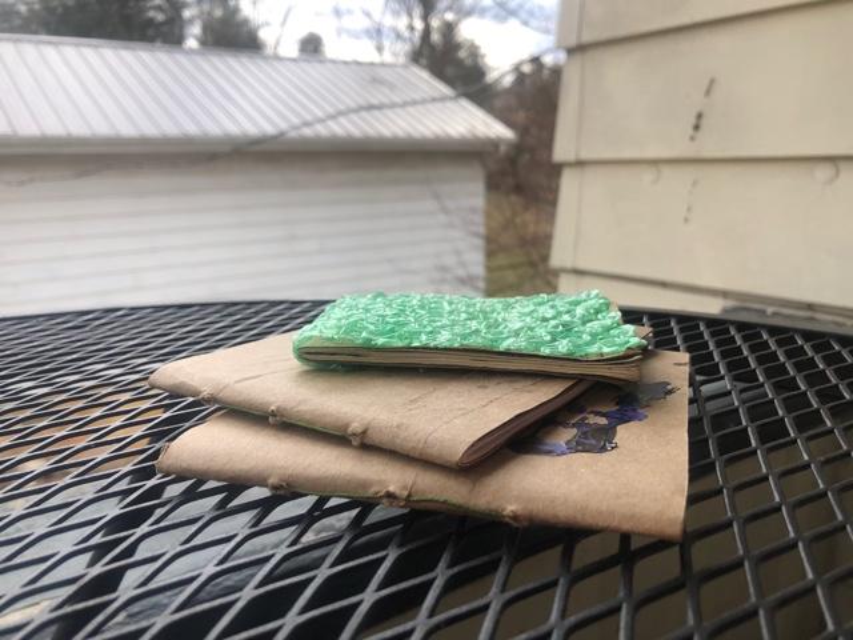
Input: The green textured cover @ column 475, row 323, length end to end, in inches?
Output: Approx. 3.7 inches.
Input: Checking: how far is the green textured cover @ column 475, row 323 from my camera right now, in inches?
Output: Approx. 11.5 inches.
